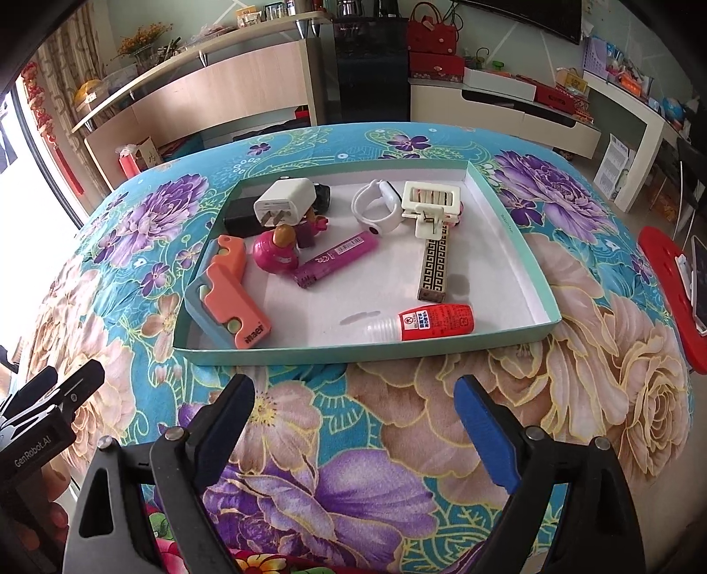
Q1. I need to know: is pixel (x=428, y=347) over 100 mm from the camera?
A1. Yes.

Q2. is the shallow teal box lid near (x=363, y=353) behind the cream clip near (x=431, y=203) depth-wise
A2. No.

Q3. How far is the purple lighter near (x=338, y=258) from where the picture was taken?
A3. Approx. 22.7 cm.

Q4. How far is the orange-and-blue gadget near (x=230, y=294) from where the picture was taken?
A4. Approx. 18.5 cm.

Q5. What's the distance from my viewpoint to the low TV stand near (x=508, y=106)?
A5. Approx. 97.0 cm.

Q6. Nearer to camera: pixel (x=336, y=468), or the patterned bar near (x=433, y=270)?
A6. Pixel (x=336, y=468).

